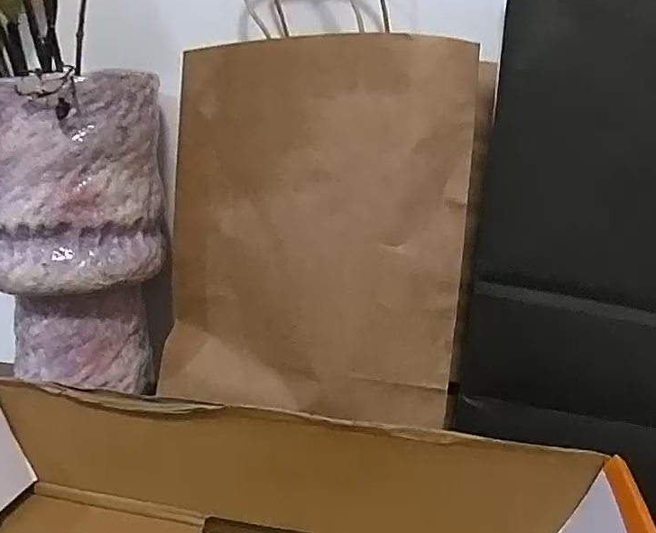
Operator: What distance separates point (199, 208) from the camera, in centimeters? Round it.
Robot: Roughly 45 cm.
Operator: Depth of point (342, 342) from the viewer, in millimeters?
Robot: Roughly 405 mm.
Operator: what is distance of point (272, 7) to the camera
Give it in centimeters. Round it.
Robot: Roughly 47 cm.
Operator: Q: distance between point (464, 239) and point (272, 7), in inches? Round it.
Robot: Roughly 9 in.
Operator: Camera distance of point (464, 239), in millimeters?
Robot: Roughly 400 mm.
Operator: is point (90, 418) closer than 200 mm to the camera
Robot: No.
